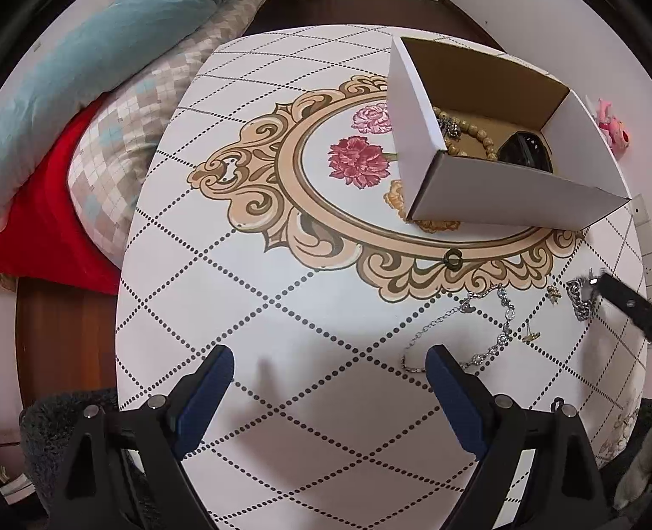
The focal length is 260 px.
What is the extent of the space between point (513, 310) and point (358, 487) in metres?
0.156

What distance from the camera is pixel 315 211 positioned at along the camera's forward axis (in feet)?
0.561

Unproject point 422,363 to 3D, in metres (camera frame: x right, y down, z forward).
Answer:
(0.058, 0.058, 0.141)

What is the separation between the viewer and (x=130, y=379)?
149 millimetres

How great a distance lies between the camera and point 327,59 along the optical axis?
22.0cm

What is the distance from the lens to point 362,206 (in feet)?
0.555

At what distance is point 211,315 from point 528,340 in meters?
0.219

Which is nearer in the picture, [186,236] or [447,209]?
[447,209]

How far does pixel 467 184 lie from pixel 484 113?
0.140 m

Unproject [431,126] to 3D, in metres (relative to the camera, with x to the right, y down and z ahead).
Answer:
(0.047, -0.063, 0.099)

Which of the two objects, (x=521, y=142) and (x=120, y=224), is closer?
(x=521, y=142)

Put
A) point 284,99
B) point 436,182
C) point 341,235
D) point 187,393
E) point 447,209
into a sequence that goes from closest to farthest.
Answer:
point 187,393 < point 436,182 < point 447,209 < point 341,235 < point 284,99

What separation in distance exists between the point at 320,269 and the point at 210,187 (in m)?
0.110

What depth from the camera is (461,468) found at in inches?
4.64

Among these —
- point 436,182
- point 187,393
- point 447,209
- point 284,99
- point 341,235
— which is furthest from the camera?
point 284,99

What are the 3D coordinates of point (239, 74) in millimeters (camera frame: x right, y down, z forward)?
(-97, -215, 225)

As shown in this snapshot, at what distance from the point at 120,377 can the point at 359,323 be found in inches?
7.77

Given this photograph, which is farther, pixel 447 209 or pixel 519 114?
pixel 519 114

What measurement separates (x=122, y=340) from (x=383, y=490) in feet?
0.733

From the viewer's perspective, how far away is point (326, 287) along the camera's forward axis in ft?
0.516

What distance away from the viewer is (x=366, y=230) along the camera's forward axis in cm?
16.5

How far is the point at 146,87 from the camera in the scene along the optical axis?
0.221 metres

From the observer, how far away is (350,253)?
0.162 m
